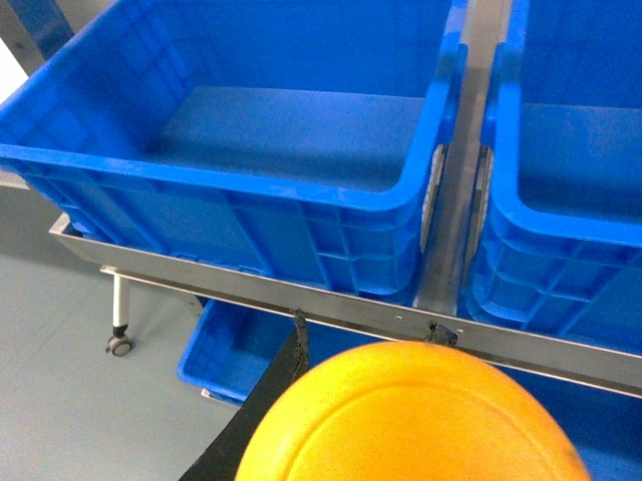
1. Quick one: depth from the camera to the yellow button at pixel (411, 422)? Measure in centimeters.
7.3cm.
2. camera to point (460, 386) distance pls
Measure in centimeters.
7.7cm.
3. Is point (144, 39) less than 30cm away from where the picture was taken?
No.
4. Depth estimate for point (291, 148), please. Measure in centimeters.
53.4cm.
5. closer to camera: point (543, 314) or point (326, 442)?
Point (326, 442).
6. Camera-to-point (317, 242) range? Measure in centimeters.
32.4cm.
